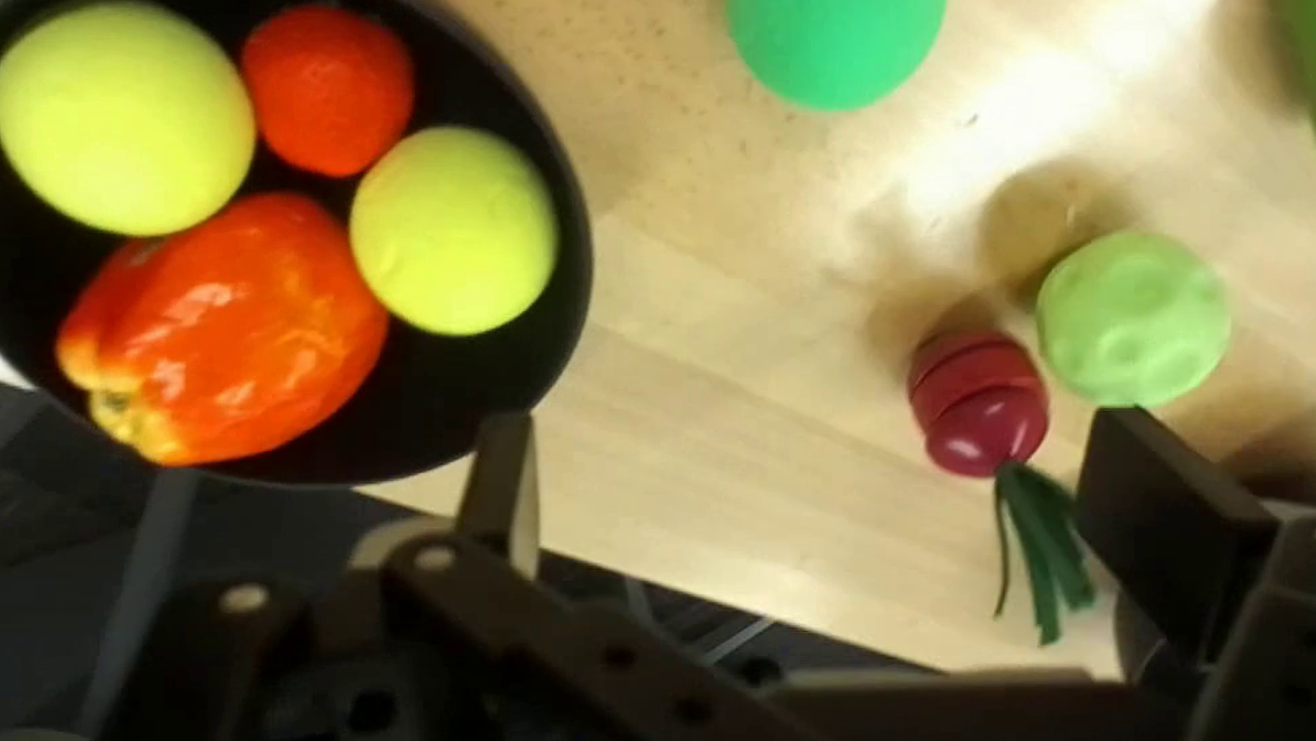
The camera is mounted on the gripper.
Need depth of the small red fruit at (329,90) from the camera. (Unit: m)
0.260
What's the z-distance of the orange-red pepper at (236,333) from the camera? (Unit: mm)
276
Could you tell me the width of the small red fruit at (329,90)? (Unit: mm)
44
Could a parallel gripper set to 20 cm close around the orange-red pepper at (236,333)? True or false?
true
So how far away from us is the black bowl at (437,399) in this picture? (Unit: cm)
34.1
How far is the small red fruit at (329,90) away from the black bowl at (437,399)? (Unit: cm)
11.4
